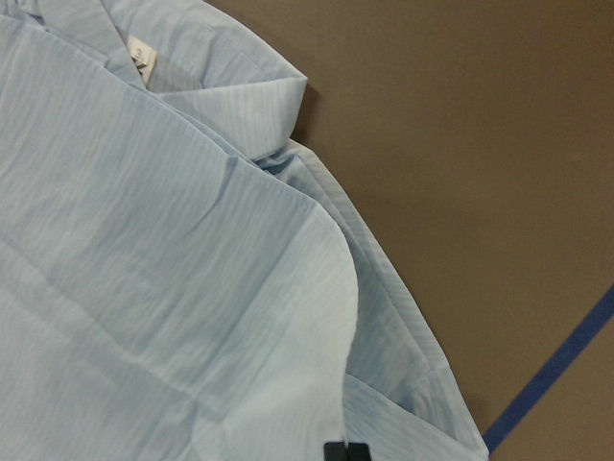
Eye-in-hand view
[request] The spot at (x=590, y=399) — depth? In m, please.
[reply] 0.240 metres
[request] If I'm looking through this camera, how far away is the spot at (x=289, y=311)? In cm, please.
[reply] 27.6 centimetres
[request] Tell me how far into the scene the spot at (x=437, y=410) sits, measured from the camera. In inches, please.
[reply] 10.0 inches
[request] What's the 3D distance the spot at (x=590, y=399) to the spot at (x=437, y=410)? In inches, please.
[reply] 3.2 inches
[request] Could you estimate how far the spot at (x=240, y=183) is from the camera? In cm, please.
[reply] 27.5 centimetres
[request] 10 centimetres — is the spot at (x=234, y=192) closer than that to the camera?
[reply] no
